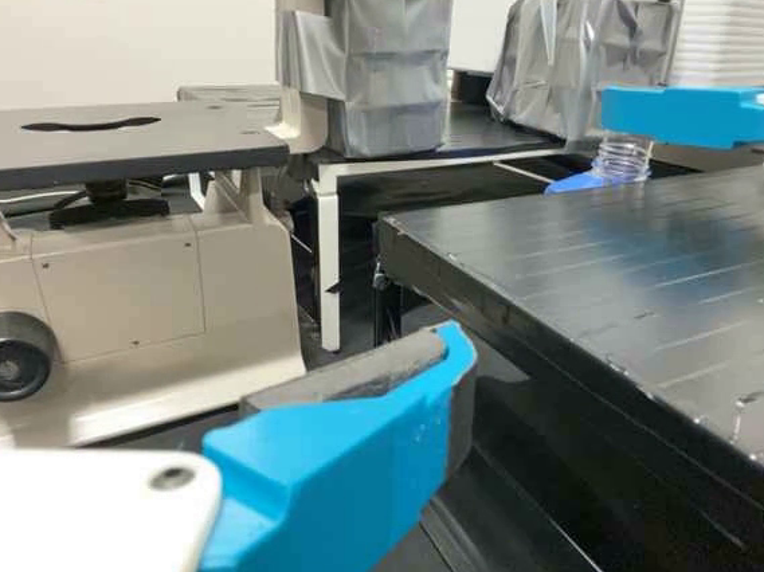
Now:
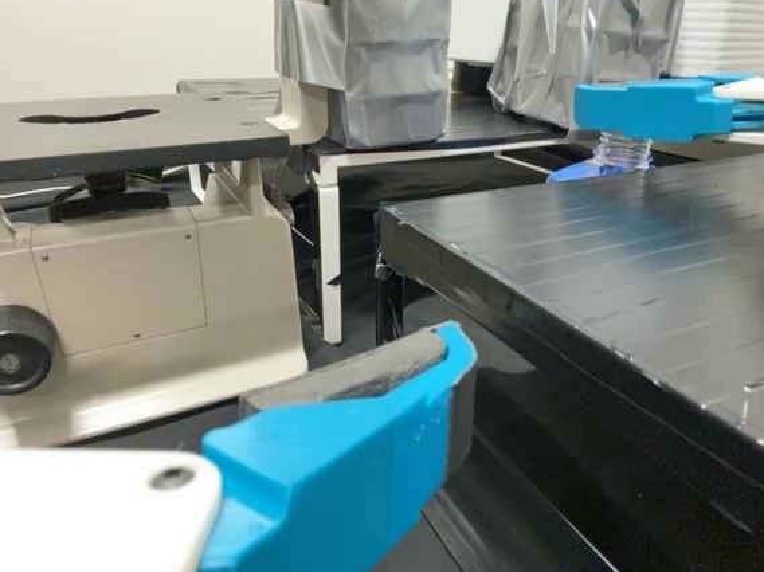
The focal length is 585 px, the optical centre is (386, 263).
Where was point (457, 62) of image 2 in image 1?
[456, 71]
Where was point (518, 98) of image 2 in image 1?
[517, 108]
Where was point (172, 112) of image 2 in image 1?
[173, 120]
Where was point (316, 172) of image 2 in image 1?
[315, 181]
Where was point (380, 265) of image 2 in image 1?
[378, 274]
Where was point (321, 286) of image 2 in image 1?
[320, 294]
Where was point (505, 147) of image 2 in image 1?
[504, 156]
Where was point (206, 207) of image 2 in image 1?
[205, 215]
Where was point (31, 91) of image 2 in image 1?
[32, 97]
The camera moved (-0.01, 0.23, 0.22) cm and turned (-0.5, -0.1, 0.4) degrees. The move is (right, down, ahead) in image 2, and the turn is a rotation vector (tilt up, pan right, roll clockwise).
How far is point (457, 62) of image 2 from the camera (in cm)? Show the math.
Same point in image 1: (456, 71)
Lens distortion: small
Without the rotation = (456, 71) rotated by (0.5, 0.1, -0.4) degrees = (456, 65)
Disparity in y = 65 − 62 = 3 px, too small to triangulate
Depth by eye ≈ 72.6 cm
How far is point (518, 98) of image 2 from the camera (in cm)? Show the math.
Same point in image 1: (517, 108)
Lens distortion: small
Without the rotation = (517, 108) rotated by (0.5, 0.1, -0.4) degrees = (517, 102)
Disparity in y = 102 − 98 = 4 px, too small to triangulate
Depth by eye ≈ 54.4 cm
